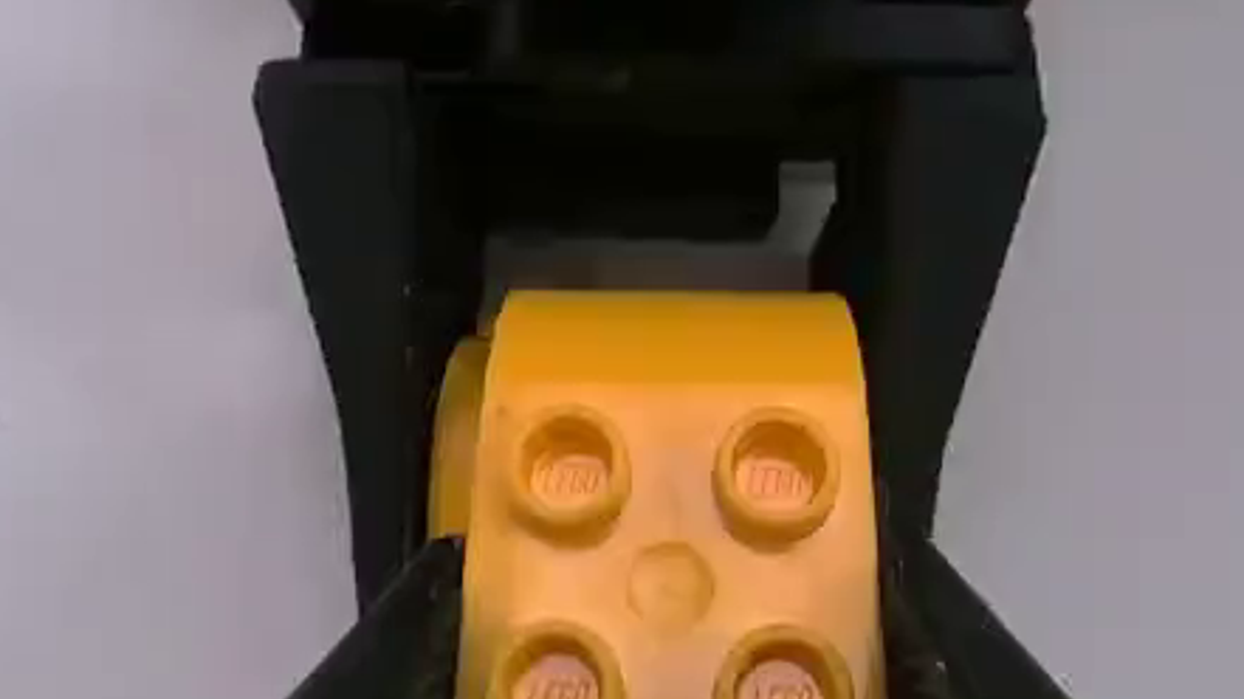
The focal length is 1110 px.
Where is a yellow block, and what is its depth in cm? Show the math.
Pixel: (672, 686)
Opposite edges: (466, 573), (875, 573)
Apparent span = 875 - 466 = 409 px
Real span: about 3.2 cm
Depth = focal length * real span / apparent span = 1110 * 3.2 / 409 = 8.7 cm
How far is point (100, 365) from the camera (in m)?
0.182
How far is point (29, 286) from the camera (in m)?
0.191
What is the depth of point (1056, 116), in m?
0.225
